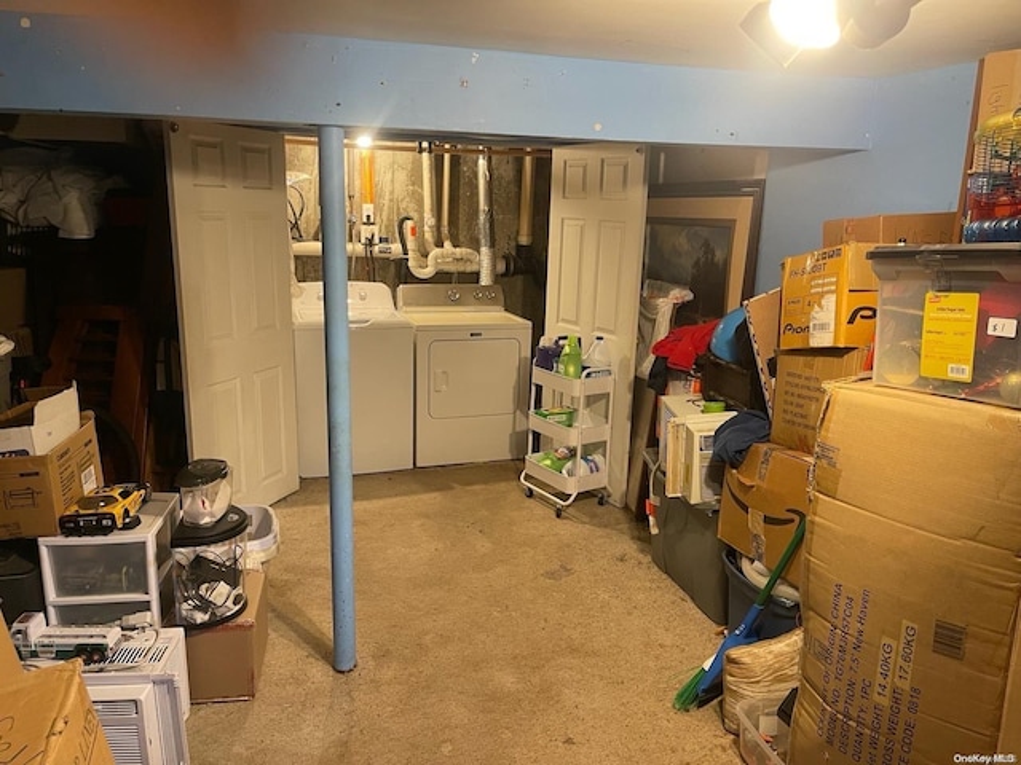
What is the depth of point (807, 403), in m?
2.189
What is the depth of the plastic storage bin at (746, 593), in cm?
232.6
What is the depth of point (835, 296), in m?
2.049
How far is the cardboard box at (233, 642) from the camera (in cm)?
220.5
